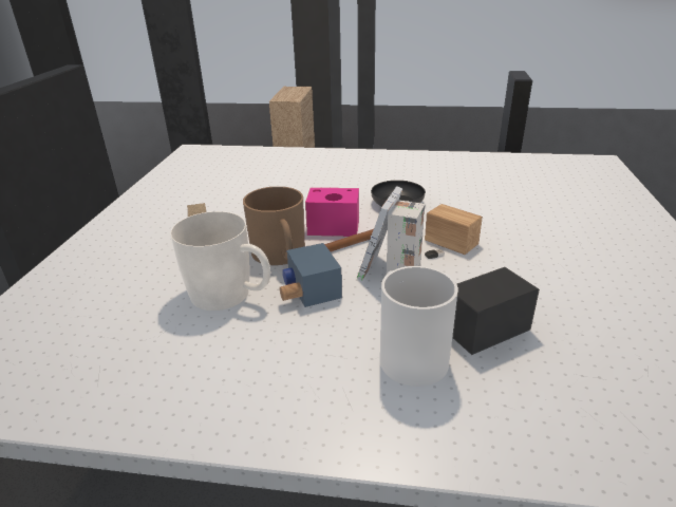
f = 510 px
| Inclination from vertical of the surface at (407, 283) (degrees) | 0 |
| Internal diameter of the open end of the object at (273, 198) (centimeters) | 8.8 |
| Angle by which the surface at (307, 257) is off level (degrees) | 0 |
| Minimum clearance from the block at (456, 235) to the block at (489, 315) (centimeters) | 13.6 |
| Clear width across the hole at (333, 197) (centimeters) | 3.1 |
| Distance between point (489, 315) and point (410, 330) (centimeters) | 11.7 |
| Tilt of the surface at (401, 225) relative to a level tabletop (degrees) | 90 |
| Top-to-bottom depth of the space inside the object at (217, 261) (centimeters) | 10.0 |
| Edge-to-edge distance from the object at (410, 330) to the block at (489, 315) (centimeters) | 2.5 |
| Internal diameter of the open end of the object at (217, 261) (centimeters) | 9.7 |
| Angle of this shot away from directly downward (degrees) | 59 |
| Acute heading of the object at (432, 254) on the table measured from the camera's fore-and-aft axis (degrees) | 71 |
